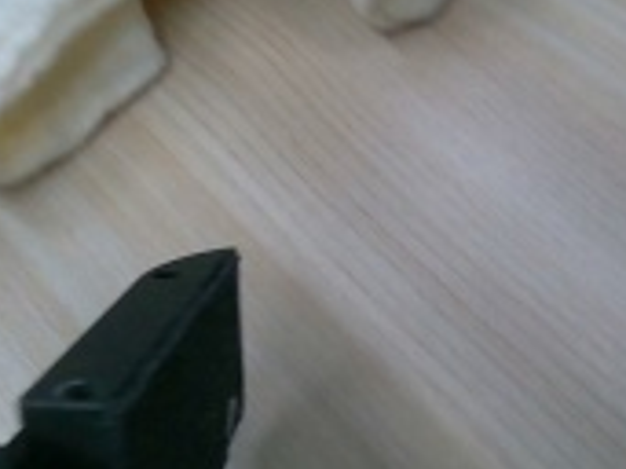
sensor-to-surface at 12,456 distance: 6.6 cm.
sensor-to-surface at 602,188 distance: 11.7 cm.
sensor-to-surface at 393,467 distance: 10.6 cm.
